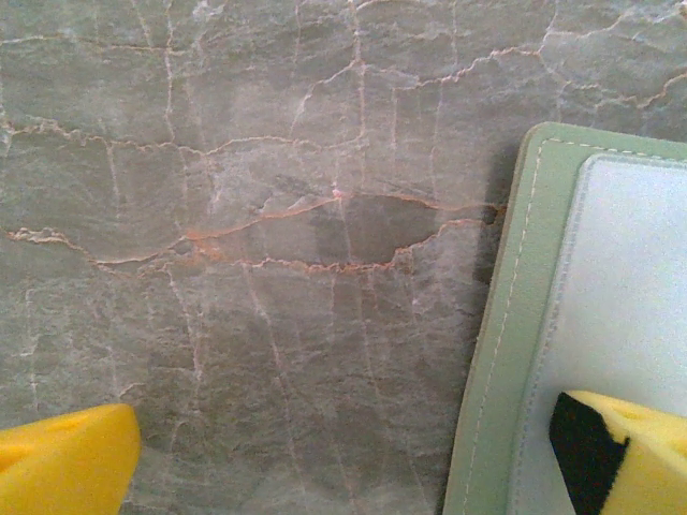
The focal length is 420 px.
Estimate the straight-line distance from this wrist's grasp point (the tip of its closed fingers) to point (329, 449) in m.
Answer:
0.01

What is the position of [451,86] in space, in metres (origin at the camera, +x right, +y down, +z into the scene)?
(0.026, -0.039, 0.096)

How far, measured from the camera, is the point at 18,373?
108 mm

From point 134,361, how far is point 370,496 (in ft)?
0.22

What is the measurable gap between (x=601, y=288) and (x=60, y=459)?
10.8cm

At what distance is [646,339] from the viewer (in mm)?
90

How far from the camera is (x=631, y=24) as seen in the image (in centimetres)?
9.3

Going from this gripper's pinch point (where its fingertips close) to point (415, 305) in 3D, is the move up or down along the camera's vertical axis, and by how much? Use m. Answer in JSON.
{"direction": "up", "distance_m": 0.024}

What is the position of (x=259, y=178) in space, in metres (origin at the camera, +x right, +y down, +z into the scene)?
(-0.019, -0.019, 0.101)

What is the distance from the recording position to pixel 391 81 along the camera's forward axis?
97mm

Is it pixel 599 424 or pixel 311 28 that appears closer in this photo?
pixel 599 424

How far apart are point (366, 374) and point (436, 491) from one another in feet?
0.11

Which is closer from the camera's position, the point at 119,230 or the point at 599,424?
the point at 599,424

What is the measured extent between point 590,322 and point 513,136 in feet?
0.14

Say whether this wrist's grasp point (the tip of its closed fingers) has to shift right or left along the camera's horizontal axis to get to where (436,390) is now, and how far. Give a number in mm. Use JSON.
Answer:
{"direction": "right", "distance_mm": 22}

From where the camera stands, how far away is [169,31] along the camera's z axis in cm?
10.1

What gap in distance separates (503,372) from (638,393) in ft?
0.09

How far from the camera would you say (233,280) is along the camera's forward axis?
0.335ft

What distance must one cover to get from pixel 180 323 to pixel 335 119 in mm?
62

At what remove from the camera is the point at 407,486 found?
0.332 ft

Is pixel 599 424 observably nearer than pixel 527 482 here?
Yes

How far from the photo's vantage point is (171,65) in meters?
0.10

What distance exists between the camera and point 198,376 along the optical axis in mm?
104

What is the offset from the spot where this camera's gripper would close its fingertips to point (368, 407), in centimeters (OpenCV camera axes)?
(0.6, 0.1, 0.8)

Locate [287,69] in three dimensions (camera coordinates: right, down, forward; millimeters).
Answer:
(-12, -45, 99)
